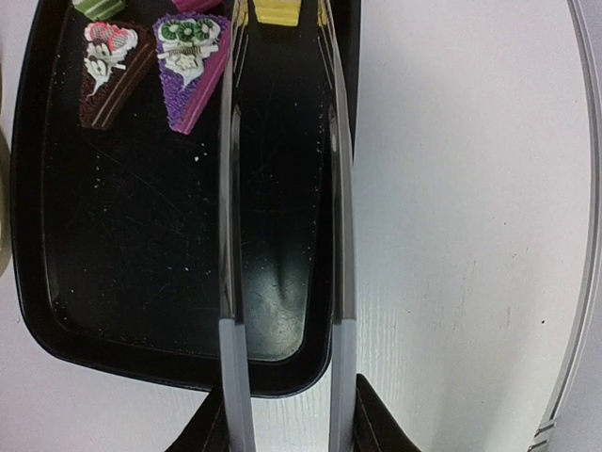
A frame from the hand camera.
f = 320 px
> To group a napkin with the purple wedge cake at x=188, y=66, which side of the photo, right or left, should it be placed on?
Left.
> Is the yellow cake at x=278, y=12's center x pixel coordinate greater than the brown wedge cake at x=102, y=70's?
Yes.
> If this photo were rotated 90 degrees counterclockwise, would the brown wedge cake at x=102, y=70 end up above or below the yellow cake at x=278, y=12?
Below.
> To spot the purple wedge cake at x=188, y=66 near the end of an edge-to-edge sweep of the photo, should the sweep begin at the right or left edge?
Right.
